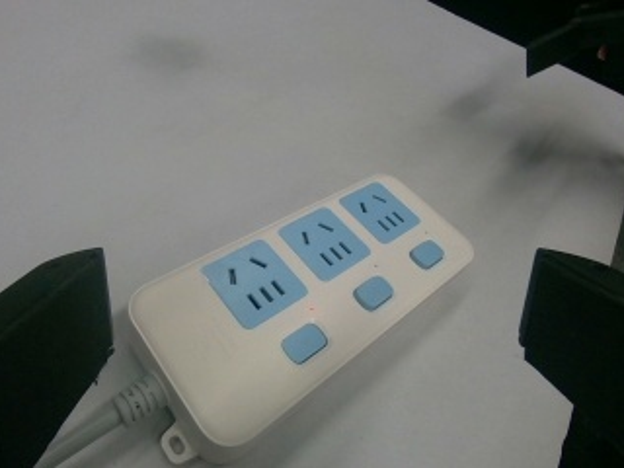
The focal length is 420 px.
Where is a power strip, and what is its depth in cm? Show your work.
Position in the image: (258, 318)
Edge pixels: (229, 244), (334, 369)
Span in the image = √((334 − 229)² + (369 − 244)²) = 163 px
Actual span ≈ 6.9 cm
Depth = focal length × actual span ÷ span in the image = 420 × 6.9 ÷ 163 = 17.8 cm
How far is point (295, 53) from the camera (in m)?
0.377
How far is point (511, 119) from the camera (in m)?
0.384
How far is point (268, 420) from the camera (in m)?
0.146
